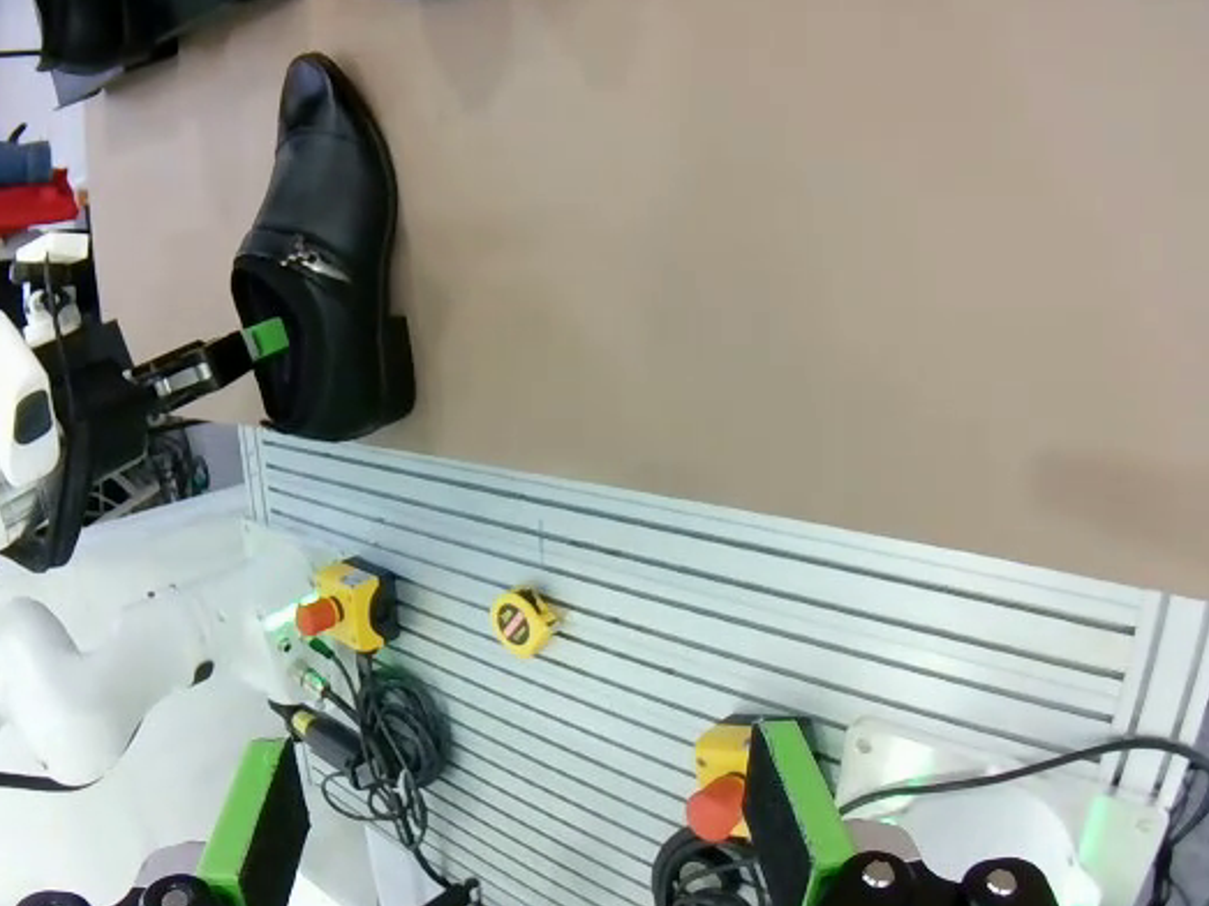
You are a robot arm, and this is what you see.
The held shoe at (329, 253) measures 0.103 m across.
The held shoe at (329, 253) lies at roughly 0.501 m from the camera.
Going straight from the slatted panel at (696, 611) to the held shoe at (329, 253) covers 0.372 m.
